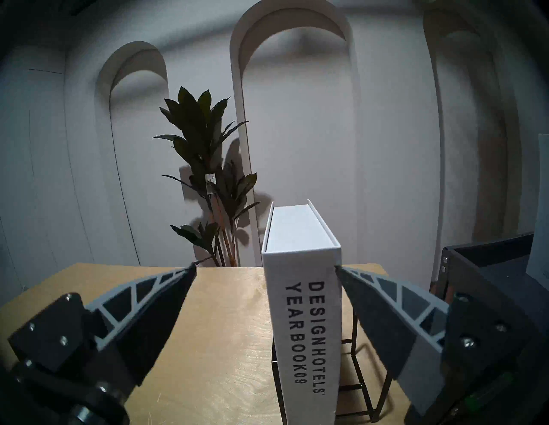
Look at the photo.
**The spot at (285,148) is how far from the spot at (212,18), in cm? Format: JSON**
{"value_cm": 104.9}

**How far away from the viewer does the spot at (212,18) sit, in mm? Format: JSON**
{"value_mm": 1208}

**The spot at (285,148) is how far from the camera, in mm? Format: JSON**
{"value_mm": 1527}

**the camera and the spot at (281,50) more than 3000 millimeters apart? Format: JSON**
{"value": false}

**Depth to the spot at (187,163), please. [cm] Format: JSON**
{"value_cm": 148.9}

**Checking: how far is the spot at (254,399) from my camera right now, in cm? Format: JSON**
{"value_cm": 24.9}

